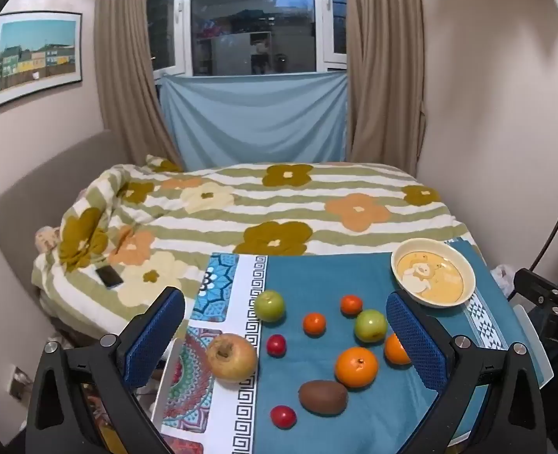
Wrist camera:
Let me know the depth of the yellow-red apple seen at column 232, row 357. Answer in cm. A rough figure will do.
Around 27 centimetres.
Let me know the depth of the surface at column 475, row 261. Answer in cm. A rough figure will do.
Around 44 centimetres.
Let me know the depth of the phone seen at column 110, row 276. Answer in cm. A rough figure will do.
Around 71 centimetres.
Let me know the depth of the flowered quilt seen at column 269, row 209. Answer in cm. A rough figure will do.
Around 104 centimetres.
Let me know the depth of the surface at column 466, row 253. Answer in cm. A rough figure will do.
Around 46 centimetres.
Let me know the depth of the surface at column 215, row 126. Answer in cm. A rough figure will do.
Around 153 centimetres.
